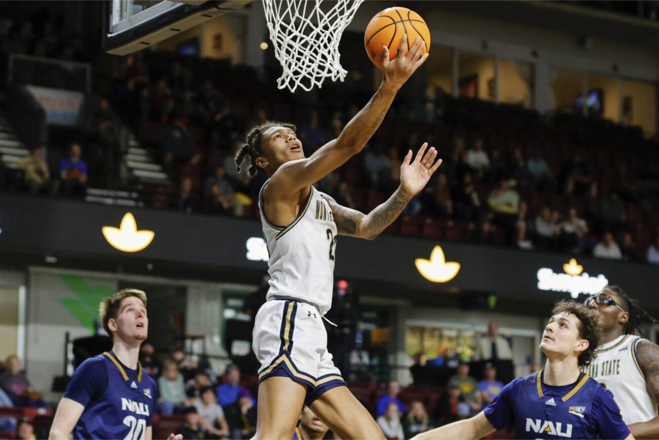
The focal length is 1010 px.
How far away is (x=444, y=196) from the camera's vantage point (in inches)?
671

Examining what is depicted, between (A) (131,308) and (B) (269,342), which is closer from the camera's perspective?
(B) (269,342)

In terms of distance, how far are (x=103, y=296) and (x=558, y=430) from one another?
482 inches

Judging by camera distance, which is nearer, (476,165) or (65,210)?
(65,210)

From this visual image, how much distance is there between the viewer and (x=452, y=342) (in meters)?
19.6

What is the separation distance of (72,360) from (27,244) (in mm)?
2558

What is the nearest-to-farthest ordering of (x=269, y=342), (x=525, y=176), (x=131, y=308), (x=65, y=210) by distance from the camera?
1. (x=269, y=342)
2. (x=131, y=308)
3. (x=65, y=210)
4. (x=525, y=176)

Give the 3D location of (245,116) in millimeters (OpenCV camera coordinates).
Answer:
(-1474, -1802, 17656)

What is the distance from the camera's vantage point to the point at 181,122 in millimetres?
15844

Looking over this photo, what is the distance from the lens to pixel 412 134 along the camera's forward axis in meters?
19.0

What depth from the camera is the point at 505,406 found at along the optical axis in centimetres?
527

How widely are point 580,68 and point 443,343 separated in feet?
27.9

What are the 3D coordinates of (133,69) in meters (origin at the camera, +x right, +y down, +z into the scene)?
(-3.28, -2.53, 16.94)

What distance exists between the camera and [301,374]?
477cm

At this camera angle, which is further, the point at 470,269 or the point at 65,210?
the point at 470,269

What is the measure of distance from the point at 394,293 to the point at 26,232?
26.0 ft

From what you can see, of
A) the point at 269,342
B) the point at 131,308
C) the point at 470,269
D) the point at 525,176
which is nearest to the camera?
the point at 269,342

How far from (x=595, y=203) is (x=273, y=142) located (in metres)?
15.0

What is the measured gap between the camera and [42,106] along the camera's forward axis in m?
15.7

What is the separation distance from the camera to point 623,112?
24844mm

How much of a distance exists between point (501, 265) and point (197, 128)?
538 centimetres

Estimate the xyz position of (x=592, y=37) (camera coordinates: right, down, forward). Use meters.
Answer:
(6.23, -4.32, 23.92)

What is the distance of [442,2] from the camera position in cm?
2070
